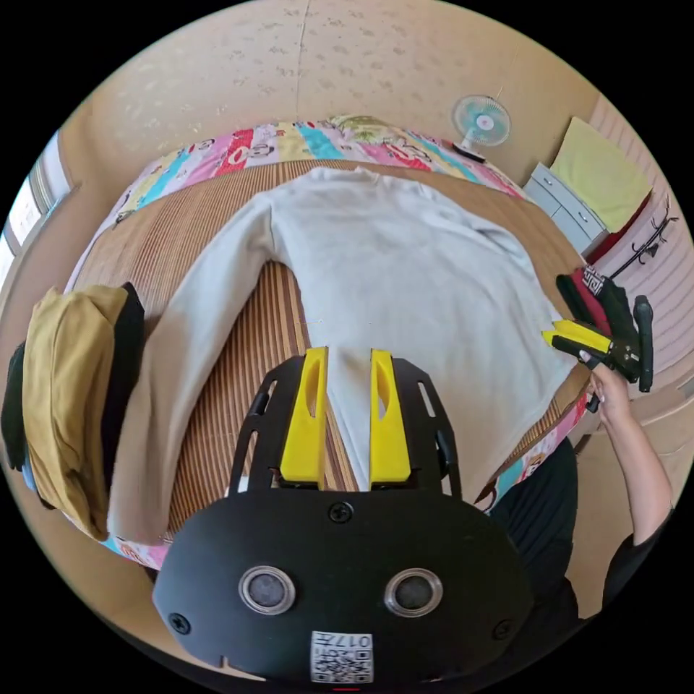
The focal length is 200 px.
Q: Find the real distance, not the image one, between the surface at [187, 231] and the surface at [229, 366].
A: Roughly 338 mm
Q: How far apart are the surface at [283, 182] and the surface at [223, 493] in real space, point to point?
A: Roughly 607 mm
Q: What's the distance from my viewpoint to the surface at [229, 366]?
A: Roughly 219 mm
